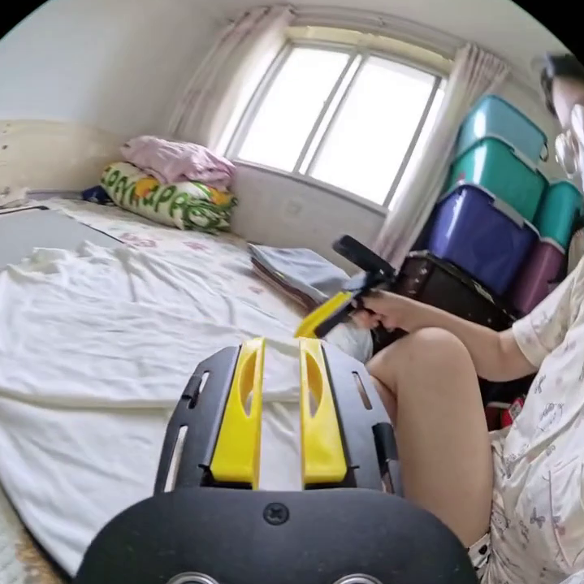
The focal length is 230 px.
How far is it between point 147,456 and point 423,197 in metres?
1.864

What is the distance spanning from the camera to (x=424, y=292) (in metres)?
1.010

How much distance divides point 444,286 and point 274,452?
1081mm

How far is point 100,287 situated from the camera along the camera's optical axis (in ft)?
1.395

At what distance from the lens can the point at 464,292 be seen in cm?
94.0

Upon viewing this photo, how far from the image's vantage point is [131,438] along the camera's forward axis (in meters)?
0.193

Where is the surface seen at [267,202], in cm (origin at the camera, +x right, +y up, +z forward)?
(-21.1, 80.7, 199.2)

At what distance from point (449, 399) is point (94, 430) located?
53.7 cm

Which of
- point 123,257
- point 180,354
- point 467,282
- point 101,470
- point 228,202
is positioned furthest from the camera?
point 228,202

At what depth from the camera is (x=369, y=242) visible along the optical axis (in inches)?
69.52

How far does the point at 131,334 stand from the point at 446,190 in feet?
6.244

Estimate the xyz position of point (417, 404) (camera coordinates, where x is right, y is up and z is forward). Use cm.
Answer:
(23.9, -19.9, 35.5)

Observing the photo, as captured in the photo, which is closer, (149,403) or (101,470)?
(101,470)

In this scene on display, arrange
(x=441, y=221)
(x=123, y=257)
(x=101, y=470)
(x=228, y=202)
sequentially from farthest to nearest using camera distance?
(x=228, y=202)
(x=441, y=221)
(x=123, y=257)
(x=101, y=470)

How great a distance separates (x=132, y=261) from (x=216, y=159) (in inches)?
58.05

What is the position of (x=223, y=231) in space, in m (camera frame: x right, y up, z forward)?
(-0.613, 0.563, 2.021)

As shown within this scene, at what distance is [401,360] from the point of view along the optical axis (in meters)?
0.452

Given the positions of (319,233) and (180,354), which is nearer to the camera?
(180,354)

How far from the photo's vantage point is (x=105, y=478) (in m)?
0.136

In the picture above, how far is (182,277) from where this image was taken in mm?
640

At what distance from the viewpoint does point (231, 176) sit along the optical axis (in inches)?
75.97

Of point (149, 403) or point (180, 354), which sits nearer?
point (149, 403)

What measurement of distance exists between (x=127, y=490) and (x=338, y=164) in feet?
8.165
